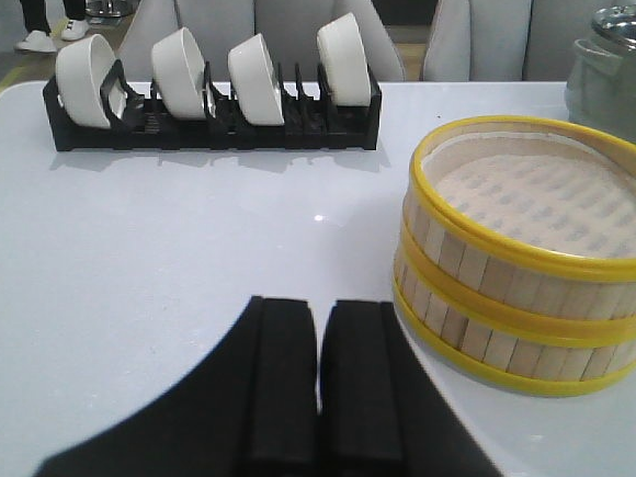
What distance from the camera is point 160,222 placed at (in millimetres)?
562

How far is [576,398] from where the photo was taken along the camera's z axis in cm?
41.3

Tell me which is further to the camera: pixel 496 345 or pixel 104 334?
pixel 104 334

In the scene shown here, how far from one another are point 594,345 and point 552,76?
0.83m

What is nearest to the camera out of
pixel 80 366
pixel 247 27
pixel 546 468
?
pixel 546 468

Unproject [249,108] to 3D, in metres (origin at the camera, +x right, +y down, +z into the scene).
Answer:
(-0.085, -0.161, 0.660)

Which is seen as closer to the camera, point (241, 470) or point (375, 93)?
point (241, 470)

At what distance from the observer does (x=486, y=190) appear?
450 mm

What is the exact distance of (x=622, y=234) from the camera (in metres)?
0.42

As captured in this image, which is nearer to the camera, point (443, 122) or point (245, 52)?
point (245, 52)

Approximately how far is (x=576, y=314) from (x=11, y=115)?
72.8 centimetres

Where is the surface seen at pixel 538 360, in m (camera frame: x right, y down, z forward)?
(0.159, 0.087, 0.393)

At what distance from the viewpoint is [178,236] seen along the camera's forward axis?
21.44 inches

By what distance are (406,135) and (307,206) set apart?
0.23 metres

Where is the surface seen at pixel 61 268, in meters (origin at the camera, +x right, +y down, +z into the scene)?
(-0.235, 0.027, 0.500)

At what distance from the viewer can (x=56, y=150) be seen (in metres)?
0.67

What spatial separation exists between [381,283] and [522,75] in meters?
0.76

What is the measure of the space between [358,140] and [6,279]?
0.42 metres

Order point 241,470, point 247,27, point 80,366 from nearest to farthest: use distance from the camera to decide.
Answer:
point 241,470
point 80,366
point 247,27

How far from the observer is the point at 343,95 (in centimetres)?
67.6

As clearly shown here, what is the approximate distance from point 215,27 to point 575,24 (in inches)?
26.71

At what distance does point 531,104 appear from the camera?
842 mm

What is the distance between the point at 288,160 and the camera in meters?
0.68
